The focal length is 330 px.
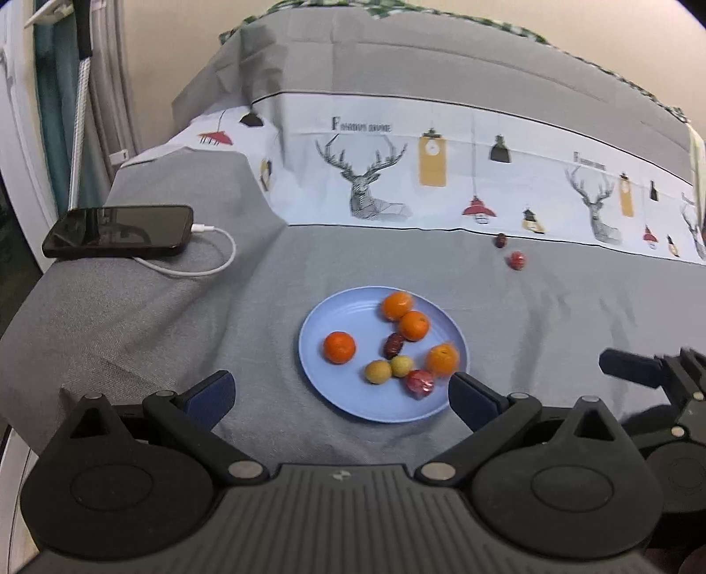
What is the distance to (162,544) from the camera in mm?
35

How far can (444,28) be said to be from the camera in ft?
1.785

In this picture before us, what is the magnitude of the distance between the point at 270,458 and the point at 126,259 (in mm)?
229

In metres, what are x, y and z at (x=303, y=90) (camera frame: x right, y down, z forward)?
(-0.085, -0.429, 0.590)

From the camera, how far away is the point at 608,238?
25.59 inches

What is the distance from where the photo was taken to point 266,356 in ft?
1.213

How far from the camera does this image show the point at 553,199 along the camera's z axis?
665 millimetres

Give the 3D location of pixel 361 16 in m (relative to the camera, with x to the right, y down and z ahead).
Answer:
(0.038, -0.615, 0.533)

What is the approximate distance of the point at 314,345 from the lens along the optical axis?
384 millimetres

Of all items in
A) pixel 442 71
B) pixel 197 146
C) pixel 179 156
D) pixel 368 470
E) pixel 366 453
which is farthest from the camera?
pixel 442 71

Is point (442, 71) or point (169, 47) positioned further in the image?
point (169, 47)

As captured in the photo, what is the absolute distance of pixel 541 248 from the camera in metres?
0.598

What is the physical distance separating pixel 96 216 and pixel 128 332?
171 mm

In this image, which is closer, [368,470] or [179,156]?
[368,470]

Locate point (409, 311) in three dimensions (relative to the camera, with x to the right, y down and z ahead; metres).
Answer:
(0.083, 0.021, 0.414)

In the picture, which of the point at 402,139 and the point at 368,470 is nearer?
the point at 368,470

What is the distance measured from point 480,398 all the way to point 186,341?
24.6 cm

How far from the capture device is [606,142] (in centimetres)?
62.4

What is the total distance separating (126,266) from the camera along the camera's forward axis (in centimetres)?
25.0

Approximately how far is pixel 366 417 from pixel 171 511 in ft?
0.932

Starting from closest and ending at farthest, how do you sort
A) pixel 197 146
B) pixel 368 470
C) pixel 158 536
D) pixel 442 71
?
pixel 158 536 → pixel 368 470 → pixel 197 146 → pixel 442 71

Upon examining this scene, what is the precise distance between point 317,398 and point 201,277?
0.555 feet

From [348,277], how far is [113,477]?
1.517 feet
